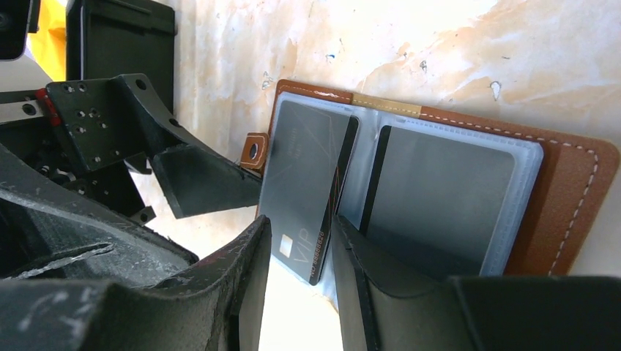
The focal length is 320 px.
Operator: So how long's the dark grey VIP card at column 313, row 133?
Robot: 8.5 cm
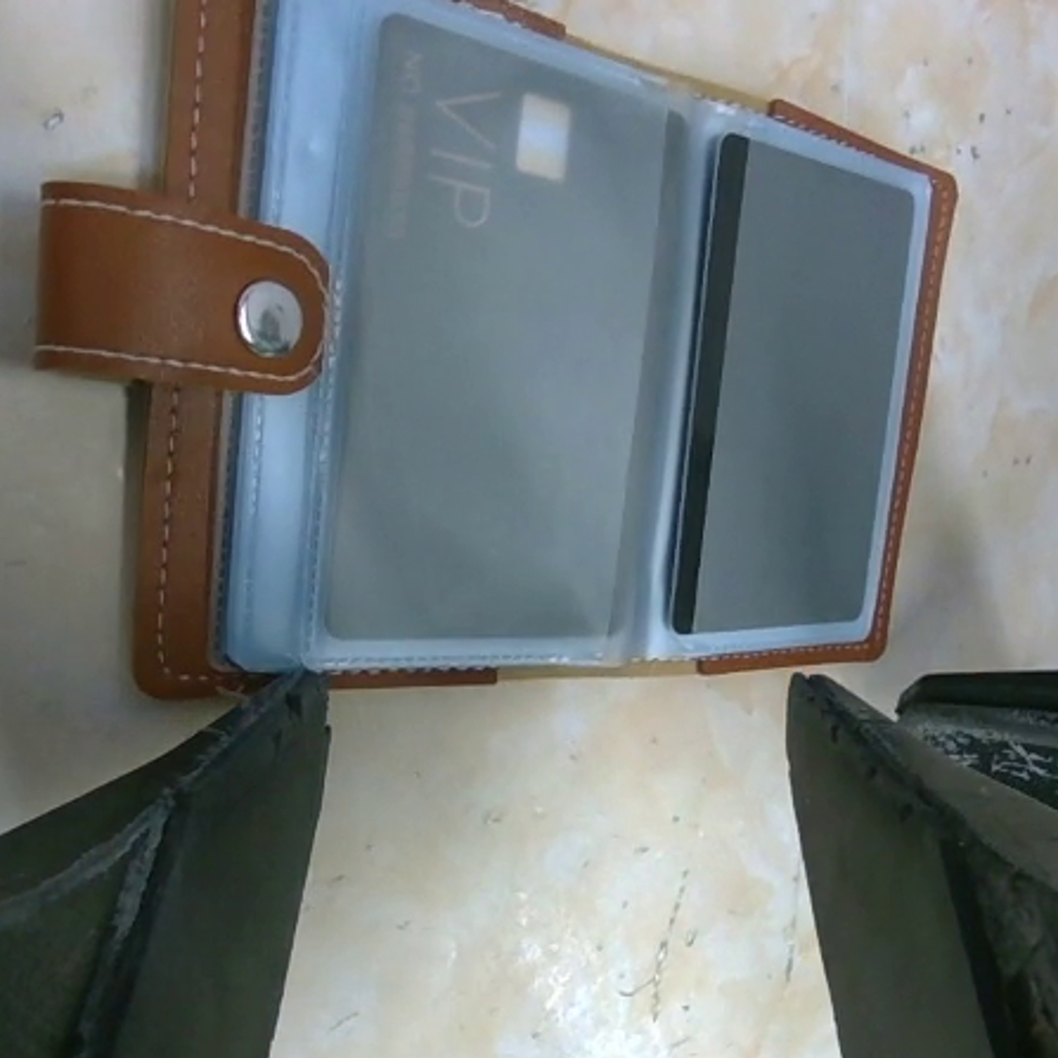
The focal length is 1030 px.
Operator: So how long's the dark grey card at column 498, row 289?
Robot: 8.5 cm
